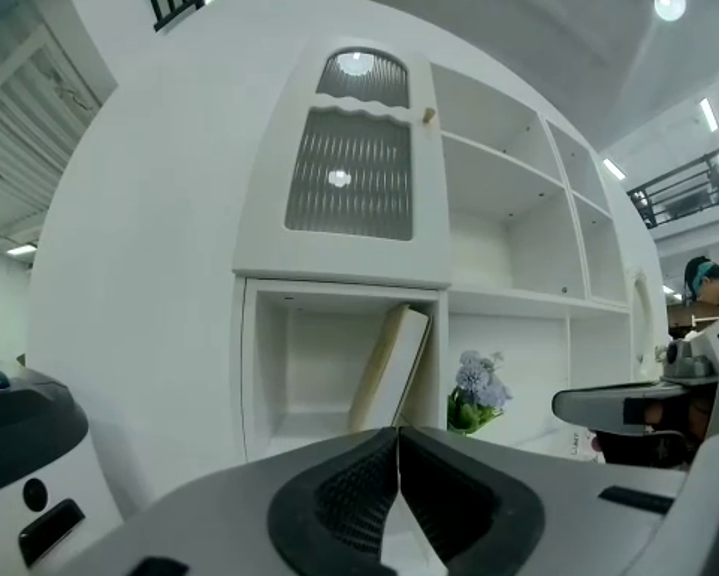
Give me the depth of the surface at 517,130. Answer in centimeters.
58.1 centimeters
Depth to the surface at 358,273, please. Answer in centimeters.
29.1 centimeters
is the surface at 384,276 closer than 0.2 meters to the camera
No
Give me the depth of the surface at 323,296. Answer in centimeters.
31.8 centimeters
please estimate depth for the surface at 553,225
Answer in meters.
0.474 meters
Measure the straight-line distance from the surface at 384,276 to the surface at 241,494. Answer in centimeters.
26.8 centimeters
